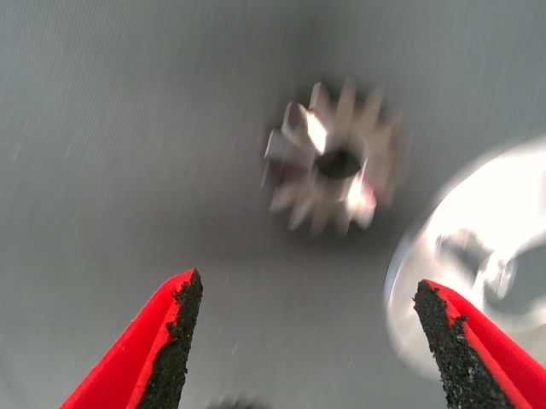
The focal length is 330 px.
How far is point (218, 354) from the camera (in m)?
0.155
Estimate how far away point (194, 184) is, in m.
0.115
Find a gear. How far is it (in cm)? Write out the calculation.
Pixel: (336, 159)
Edges: (266, 162), (404, 154)
Size in pixels = √((404 - 266)² + (162 - 154)²) = 138 px
Actual size ≈ 4.9 cm
Depth = focal length · actual size / size in pixels = 330 · 4.9 / 138 = 11.7 cm
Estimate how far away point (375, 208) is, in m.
0.126
